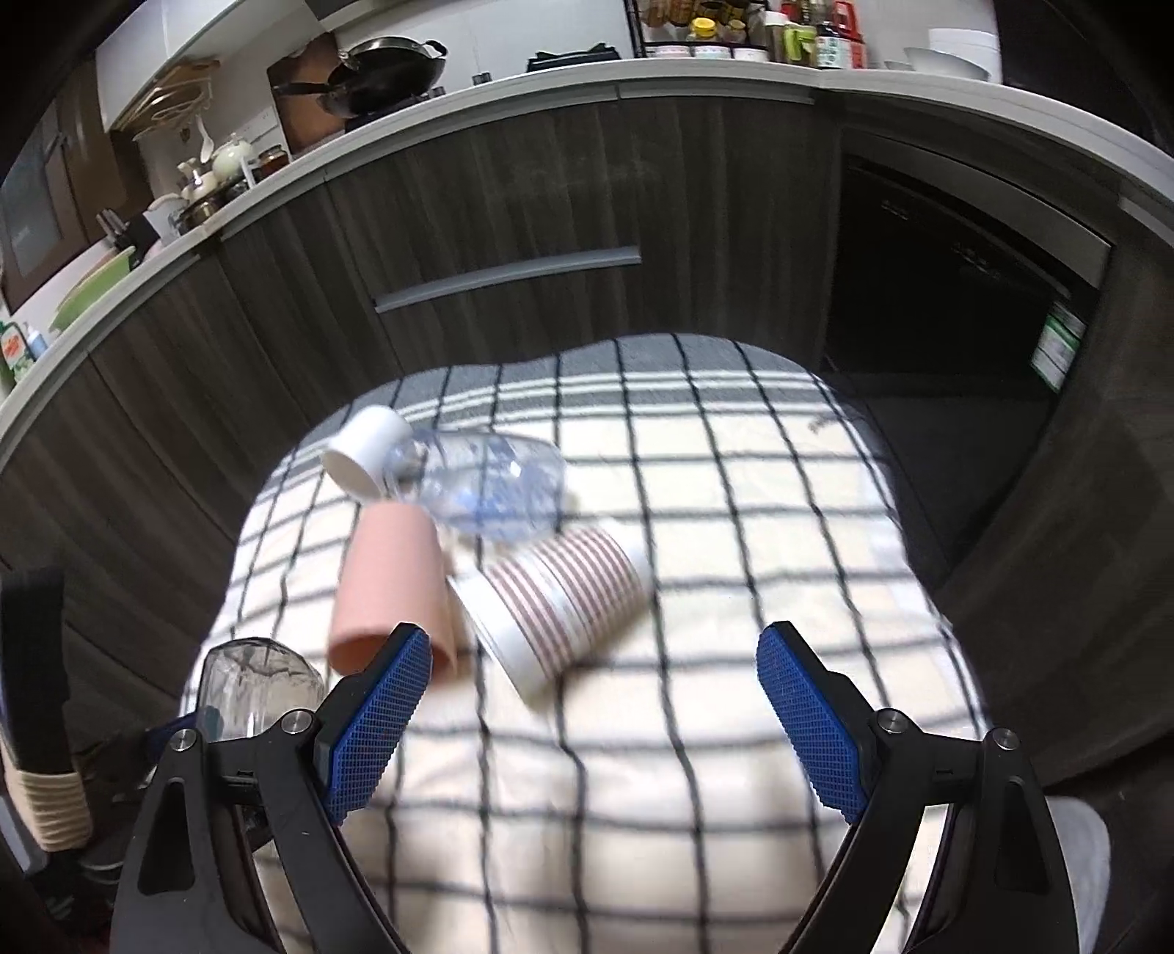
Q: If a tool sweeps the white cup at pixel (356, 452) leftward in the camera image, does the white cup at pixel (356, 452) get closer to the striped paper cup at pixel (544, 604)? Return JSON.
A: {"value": "no"}
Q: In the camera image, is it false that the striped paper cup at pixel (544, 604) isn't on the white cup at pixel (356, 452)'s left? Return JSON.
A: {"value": "no"}
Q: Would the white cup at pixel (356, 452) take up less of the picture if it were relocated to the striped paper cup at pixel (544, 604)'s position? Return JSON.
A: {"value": "no"}
